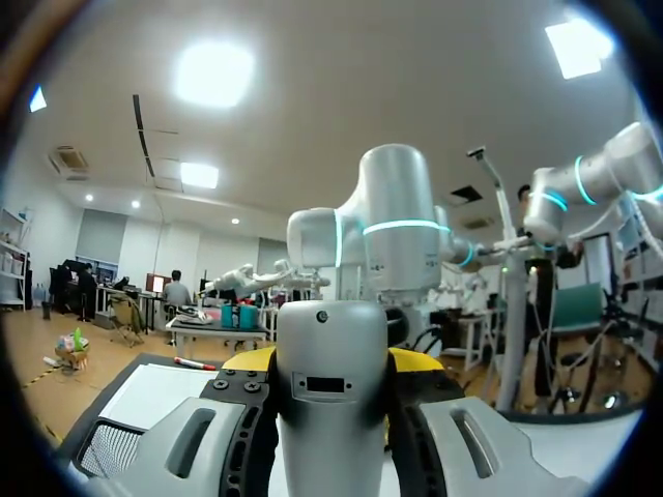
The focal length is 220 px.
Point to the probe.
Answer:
(332, 415)

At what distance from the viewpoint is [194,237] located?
13.364 ft

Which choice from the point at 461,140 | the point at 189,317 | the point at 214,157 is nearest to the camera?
the point at 189,317

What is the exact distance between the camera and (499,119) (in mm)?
1361

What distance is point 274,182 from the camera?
10.014 ft

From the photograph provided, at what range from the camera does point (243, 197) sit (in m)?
3.474

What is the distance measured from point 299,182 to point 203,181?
154.6cm

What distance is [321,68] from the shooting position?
1.245 m

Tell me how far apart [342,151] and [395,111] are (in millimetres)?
853

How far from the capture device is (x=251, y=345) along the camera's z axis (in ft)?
4.511

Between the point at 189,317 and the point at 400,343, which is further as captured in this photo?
the point at 189,317

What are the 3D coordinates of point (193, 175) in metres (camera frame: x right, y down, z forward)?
(-2.146, -1.209, 2.606)

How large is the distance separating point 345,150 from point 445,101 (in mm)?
1270

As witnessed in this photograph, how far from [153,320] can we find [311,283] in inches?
152.76

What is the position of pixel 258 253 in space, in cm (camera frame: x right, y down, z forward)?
(-179.2, -7.1, 479.9)

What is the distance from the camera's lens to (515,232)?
78.0cm

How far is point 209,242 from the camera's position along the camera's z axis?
4.272 metres

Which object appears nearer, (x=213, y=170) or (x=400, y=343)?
(x=400, y=343)
